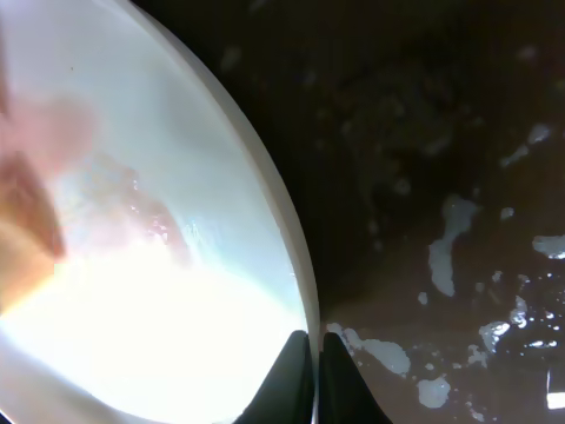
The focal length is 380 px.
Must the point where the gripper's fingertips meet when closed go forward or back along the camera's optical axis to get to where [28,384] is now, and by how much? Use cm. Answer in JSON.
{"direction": "forward", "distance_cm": 7.3}

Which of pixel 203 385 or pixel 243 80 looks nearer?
pixel 243 80

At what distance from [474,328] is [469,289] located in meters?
0.01

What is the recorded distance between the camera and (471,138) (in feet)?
0.24

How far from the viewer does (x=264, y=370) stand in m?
0.11

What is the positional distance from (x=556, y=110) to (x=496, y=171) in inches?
0.59

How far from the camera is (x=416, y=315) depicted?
0.09 metres

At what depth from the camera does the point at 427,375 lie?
0.317 feet

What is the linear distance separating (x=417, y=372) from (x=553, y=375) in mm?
31

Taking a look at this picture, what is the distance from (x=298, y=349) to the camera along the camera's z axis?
0.268 feet

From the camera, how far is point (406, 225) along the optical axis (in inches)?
3.38

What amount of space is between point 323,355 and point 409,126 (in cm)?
5.1

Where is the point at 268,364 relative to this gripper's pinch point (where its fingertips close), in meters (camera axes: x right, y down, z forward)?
(-0.012, 0.009, 0.016)

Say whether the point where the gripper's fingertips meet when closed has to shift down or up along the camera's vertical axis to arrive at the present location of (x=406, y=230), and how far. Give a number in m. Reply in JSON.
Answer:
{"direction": "up", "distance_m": 0.030}

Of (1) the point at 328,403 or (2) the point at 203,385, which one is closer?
(1) the point at 328,403

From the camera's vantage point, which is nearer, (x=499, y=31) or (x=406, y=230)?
(x=499, y=31)

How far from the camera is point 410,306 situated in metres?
0.09

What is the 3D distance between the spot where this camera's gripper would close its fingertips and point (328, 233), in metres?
0.03

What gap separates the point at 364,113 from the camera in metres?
0.08

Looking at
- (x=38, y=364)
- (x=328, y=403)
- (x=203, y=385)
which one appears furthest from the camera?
(x=38, y=364)

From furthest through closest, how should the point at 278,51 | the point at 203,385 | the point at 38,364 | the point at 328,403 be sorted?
the point at 38,364 > the point at 203,385 > the point at 278,51 > the point at 328,403

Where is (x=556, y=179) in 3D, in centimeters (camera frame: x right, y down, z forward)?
(5.3, -0.6, 6.9)

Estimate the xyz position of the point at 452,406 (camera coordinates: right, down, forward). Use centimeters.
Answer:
(4.5, 5.1, 9.7)

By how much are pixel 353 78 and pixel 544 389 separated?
84 mm

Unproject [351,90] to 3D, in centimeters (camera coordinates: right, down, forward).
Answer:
(1.5, -2.6, 8.1)

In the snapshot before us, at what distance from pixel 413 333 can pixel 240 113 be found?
70mm

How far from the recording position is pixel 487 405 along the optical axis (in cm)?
9.2
